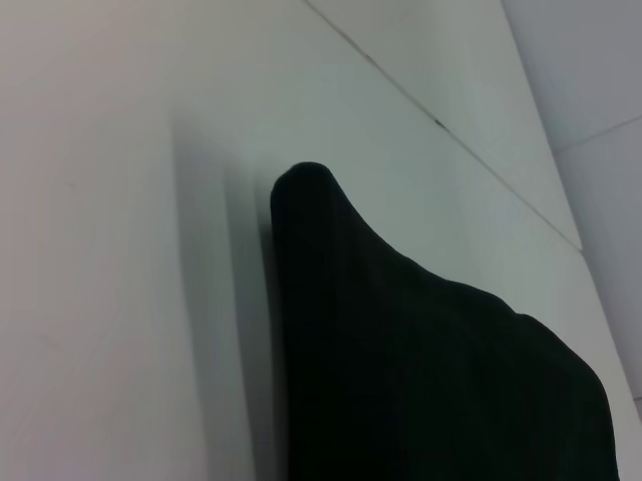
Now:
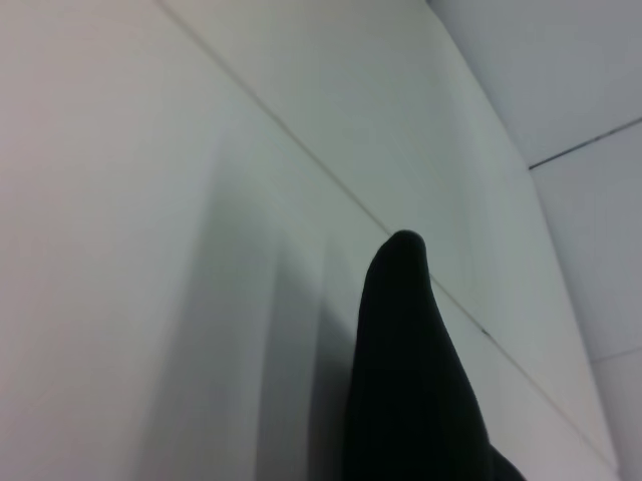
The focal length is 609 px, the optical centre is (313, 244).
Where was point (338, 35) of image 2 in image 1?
out of view
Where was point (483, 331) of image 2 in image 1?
[436, 121]
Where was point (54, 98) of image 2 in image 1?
out of view
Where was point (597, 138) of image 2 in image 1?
out of view
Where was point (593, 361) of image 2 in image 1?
[554, 150]
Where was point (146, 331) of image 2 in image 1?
[19, 110]
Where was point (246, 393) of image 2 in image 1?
[160, 178]
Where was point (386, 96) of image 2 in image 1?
out of view
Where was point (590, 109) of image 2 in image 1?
out of view
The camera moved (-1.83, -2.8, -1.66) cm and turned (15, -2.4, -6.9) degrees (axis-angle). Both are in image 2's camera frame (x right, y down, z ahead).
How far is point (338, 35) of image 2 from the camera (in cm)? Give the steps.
In image 1: out of view, so can't triangulate
Depth by eye ≈ 47.3 cm
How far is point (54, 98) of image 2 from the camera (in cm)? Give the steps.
In image 1: out of view, so can't triangulate
Depth by eye ≈ 20.0 cm
